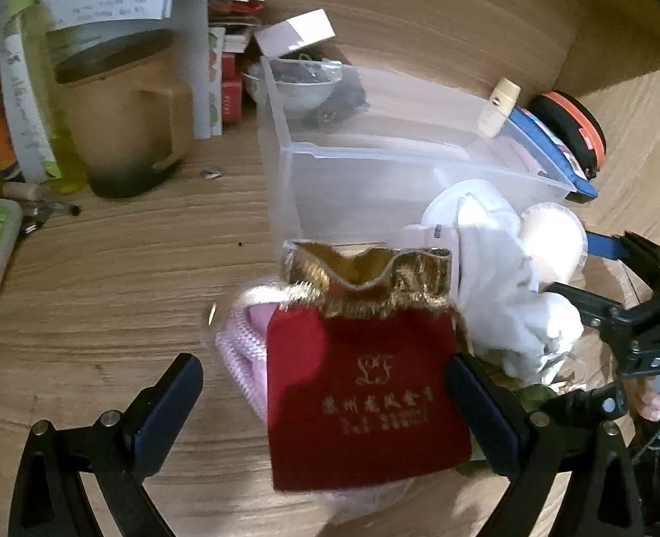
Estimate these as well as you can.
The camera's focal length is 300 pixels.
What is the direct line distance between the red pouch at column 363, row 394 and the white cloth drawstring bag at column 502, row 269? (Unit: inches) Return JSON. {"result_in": 3.4}
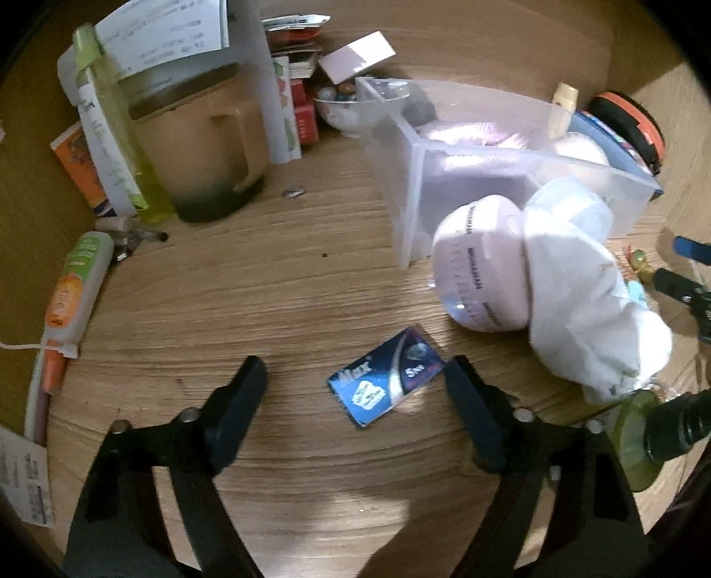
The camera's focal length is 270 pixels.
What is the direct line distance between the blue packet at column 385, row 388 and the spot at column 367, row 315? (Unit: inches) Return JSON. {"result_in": 1.7}
